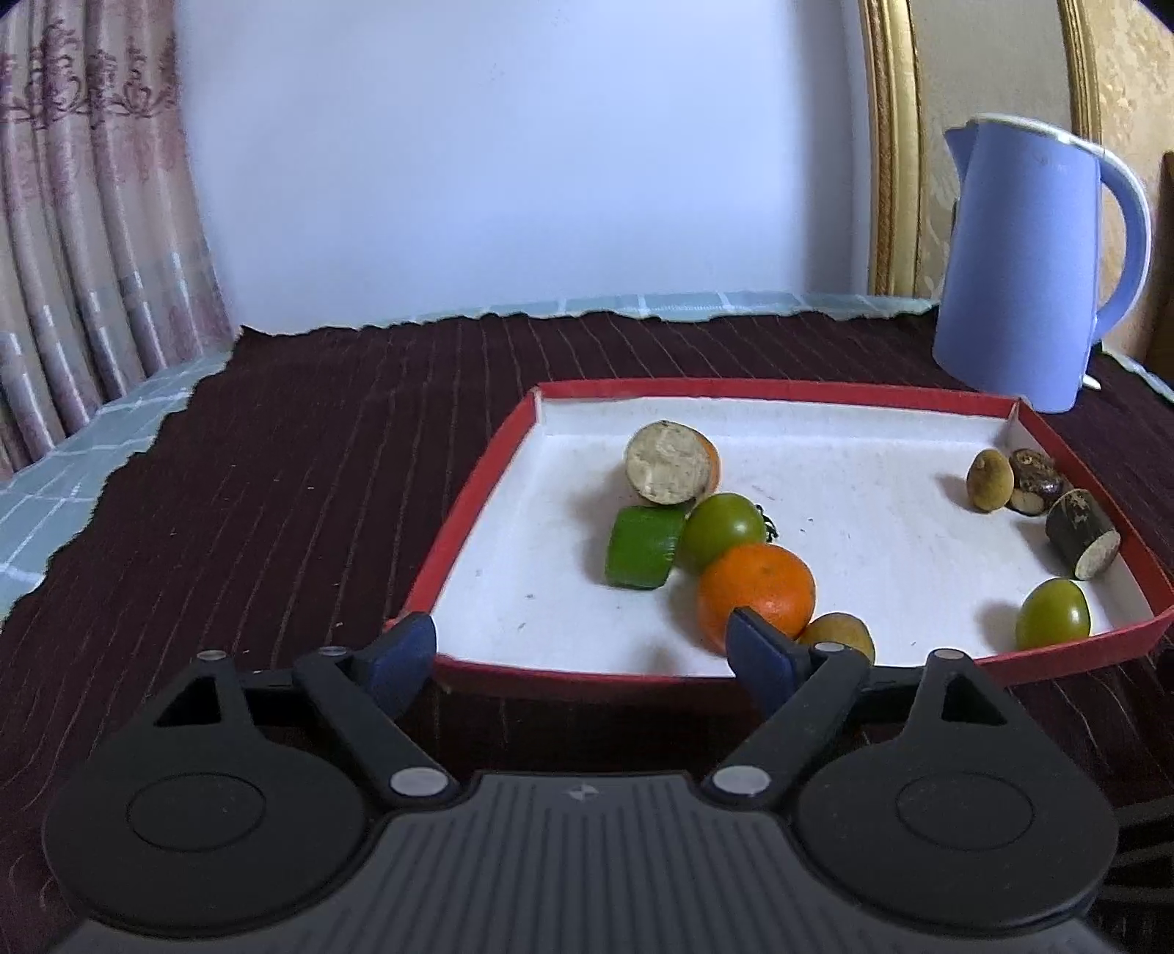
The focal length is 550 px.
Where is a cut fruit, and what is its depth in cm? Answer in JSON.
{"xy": [642, 548], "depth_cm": 21.3}
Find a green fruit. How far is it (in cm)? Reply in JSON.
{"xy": [723, 521], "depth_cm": 21.5}
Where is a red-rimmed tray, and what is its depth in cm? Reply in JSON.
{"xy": [858, 472], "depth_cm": 27.8}
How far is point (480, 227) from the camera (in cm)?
82.0
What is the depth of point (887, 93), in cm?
49.5
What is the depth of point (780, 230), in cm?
73.9
